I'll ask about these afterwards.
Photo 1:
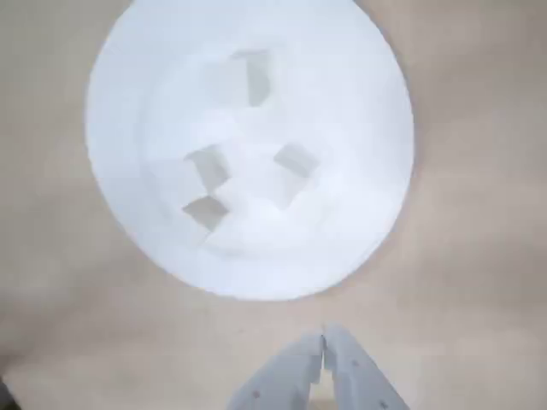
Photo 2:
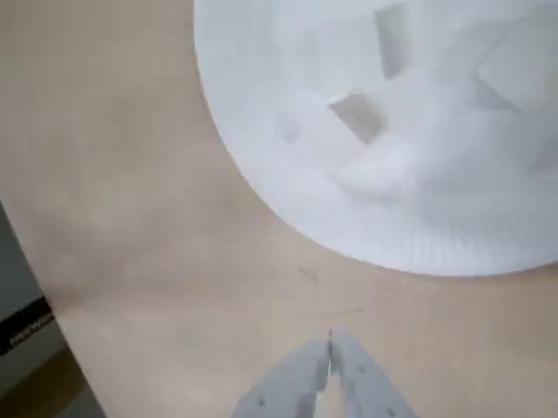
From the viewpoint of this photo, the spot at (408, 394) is 20 cm away.
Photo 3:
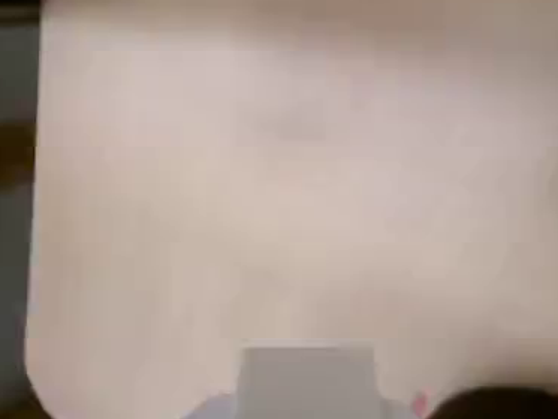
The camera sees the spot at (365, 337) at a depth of 27 cm.
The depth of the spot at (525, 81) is 20 cm.
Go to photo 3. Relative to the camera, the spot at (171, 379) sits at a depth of 34 cm.
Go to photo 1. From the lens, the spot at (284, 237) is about 20 cm away.
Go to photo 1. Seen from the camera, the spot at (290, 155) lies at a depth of 18 cm.
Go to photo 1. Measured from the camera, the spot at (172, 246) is 22 cm away.
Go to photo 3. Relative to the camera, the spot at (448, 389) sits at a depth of 25 cm.
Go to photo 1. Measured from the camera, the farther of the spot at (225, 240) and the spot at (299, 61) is the spot at (225, 240).
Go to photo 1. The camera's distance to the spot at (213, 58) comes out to 18 cm.
